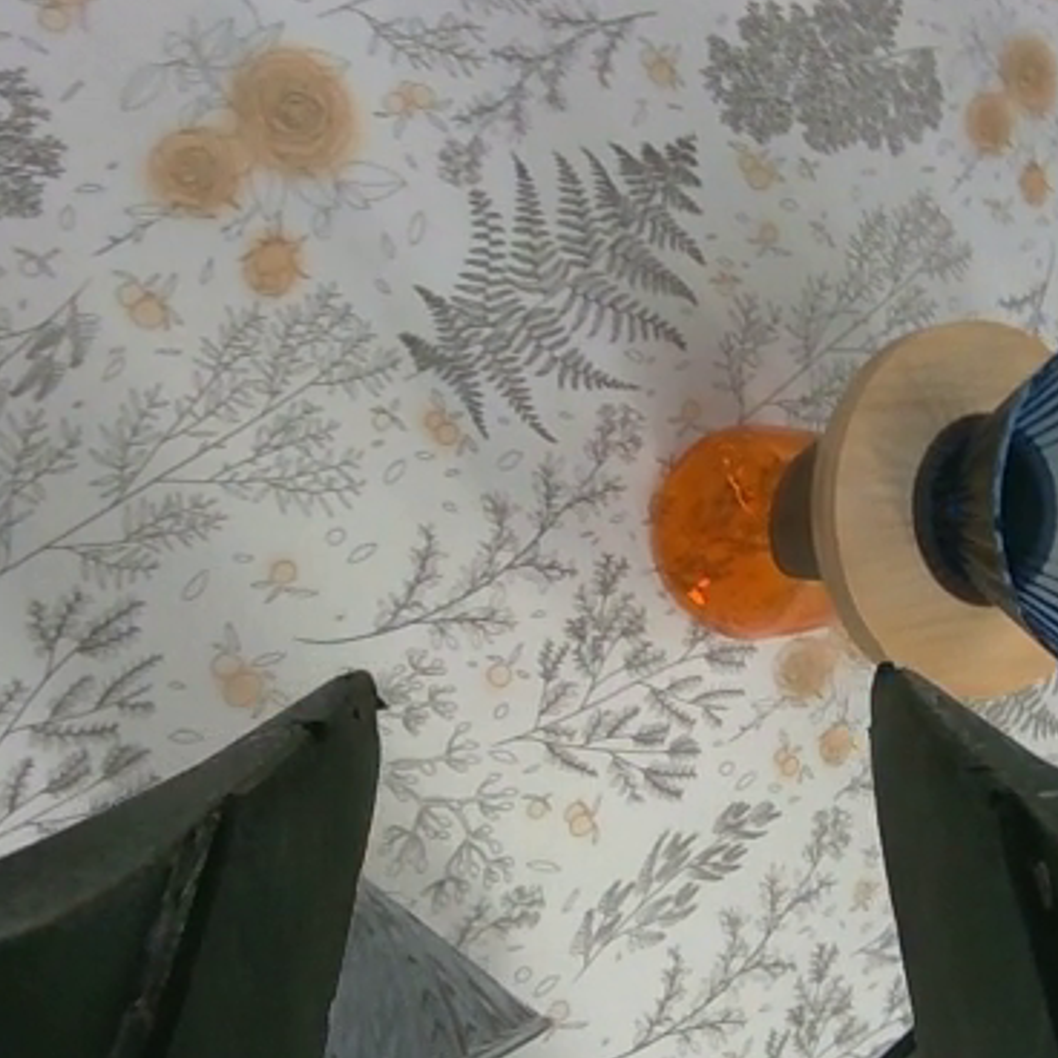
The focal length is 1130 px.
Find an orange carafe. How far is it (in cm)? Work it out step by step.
Location: (711, 516)
Opposite edges: (727, 430), (748, 639)
Size in the image = sqrt((748 - 727)^2 + (639 - 430)^2) = 210 px
True size: about 8.6 cm
Distance from the camera = focal length * true size / size in the image = 1130 * 8.6 / 210 = 46.3 cm
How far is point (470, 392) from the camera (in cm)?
42.6
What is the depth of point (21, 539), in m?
0.358
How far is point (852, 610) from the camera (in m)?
0.334
